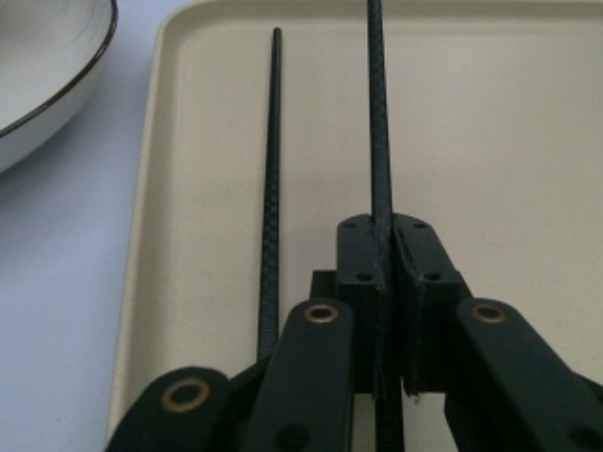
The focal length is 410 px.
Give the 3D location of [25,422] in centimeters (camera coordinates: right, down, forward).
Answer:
(-6.3, 4.5, 10.0)

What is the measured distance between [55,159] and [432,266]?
137 millimetres

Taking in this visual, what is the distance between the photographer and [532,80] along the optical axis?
194 mm

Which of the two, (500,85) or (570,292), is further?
(500,85)

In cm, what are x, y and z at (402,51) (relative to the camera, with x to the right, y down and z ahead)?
(5.2, -8.9, 20.4)

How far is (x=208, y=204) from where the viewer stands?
138mm

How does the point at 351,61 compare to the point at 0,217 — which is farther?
the point at 351,61

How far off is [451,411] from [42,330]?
10.4 cm

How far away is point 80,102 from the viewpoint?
5.41 inches

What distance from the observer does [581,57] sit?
0.209m

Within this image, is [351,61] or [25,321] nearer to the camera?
[25,321]

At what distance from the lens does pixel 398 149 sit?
0.159 metres

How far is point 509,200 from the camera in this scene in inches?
5.69

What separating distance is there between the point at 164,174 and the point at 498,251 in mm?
115

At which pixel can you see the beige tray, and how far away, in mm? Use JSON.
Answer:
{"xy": [600, 142], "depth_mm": 167}

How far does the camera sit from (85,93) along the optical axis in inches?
5.45

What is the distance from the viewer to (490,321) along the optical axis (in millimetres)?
65
